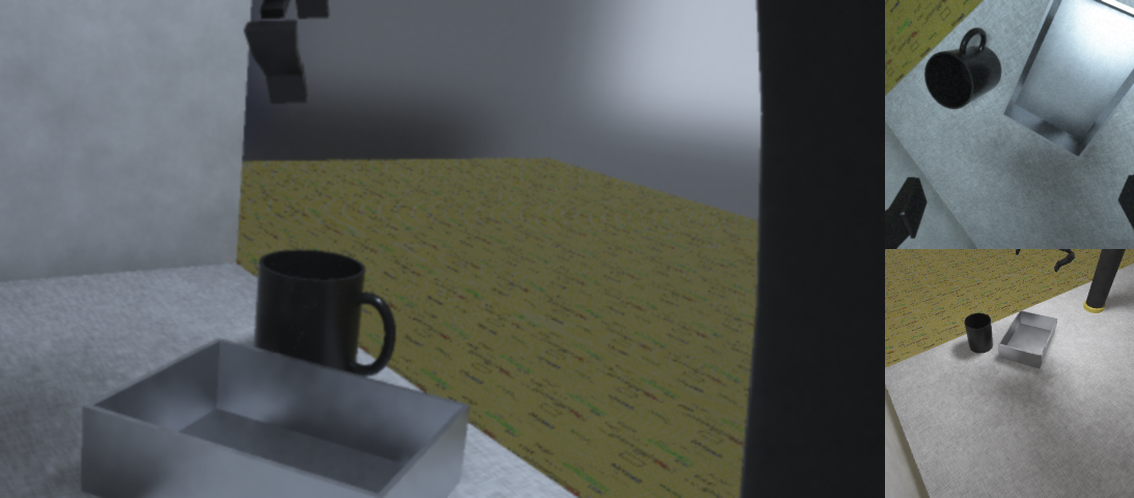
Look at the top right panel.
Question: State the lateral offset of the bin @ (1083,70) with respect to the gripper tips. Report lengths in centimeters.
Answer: 12.0 cm to the right

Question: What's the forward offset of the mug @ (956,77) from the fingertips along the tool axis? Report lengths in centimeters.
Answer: 32.2 cm

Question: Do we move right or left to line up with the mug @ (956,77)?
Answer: Left

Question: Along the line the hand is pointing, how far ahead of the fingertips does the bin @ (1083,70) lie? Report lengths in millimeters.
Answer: 262 mm

